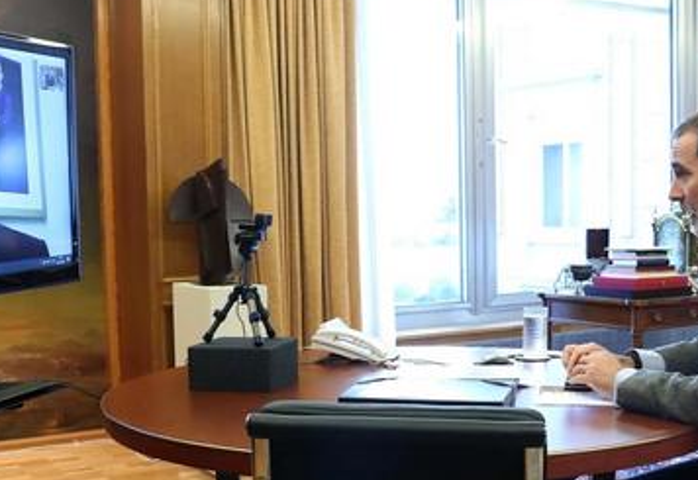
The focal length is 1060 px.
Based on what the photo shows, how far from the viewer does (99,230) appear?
16.1 feet

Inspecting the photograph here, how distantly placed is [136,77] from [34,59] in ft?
5.64

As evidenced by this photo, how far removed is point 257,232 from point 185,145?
2.10 metres

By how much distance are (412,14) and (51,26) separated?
1801mm

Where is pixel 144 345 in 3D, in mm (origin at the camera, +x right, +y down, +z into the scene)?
(-909, 472, 4710)

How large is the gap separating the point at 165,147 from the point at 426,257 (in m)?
1.66

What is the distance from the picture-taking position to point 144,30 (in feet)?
14.8

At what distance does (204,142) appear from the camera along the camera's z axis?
4.63 m

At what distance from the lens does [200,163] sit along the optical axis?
4619mm

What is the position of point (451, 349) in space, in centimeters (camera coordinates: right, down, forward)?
(27, 29, 280)

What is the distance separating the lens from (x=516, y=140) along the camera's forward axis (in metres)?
5.86

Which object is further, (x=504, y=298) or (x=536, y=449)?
(x=504, y=298)

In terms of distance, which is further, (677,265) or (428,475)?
(677,265)

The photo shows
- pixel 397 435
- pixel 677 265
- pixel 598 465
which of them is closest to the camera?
pixel 397 435

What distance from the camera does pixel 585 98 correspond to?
243 inches

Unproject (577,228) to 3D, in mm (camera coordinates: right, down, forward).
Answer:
(1332, -65, 6193)

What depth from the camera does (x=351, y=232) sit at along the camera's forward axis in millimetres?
4963

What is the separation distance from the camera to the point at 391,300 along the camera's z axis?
5.11 meters

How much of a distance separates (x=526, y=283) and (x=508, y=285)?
16cm

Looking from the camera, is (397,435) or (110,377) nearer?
(397,435)

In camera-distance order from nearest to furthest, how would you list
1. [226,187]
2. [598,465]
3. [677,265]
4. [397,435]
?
[397,435], [598,465], [226,187], [677,265]

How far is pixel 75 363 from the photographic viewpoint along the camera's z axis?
4.80m

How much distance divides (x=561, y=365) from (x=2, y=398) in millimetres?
1323
